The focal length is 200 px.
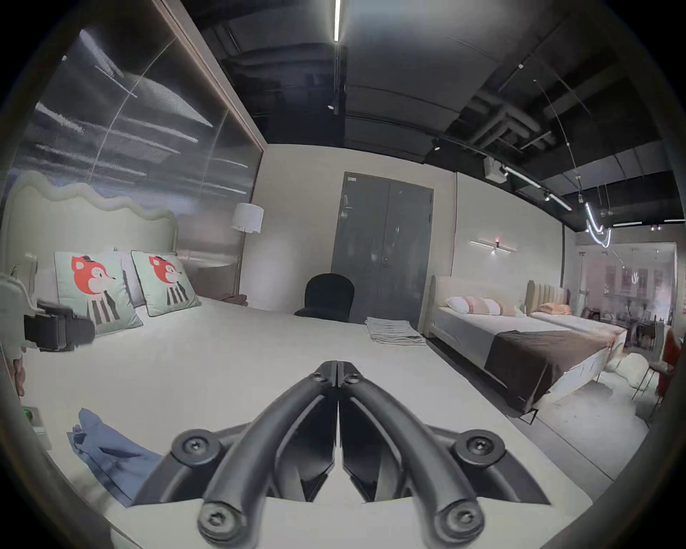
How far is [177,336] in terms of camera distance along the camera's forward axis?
0.629 metres

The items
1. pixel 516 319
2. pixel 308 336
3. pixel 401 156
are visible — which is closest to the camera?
pixel 308 336

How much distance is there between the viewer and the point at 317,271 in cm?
283.4

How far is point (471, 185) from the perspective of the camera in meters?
2.847

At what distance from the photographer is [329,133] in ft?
9.024

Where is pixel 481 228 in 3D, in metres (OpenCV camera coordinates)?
(2.344, -0.793, 2.879)

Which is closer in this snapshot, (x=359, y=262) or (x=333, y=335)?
(x=333, y=335)

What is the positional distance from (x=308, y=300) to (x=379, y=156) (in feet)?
8.055

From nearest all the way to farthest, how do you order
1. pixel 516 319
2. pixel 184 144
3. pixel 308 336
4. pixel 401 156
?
pixel 308 336
pixel 184 144
pixel 516 319
pixel 401 156

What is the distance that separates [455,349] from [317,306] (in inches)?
62.84

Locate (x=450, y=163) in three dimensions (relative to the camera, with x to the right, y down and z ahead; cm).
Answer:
(184.6, -192.8, 284.9)

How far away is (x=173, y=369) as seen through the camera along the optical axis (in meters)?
0.426

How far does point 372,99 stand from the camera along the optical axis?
1.670 m

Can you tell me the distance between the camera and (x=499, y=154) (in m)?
2.705

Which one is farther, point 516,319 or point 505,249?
point 505,249

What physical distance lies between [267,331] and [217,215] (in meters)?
1.799

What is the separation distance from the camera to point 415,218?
113.17 inches

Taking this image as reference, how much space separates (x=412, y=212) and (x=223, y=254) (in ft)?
8.884

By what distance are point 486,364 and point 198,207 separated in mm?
3090

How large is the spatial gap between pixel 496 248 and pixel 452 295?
1.345 meters

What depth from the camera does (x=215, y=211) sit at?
194.1cm

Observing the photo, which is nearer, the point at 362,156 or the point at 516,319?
the point at 516,319

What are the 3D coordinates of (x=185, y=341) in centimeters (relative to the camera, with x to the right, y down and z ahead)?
(-61.7, 25.7, 61.3)
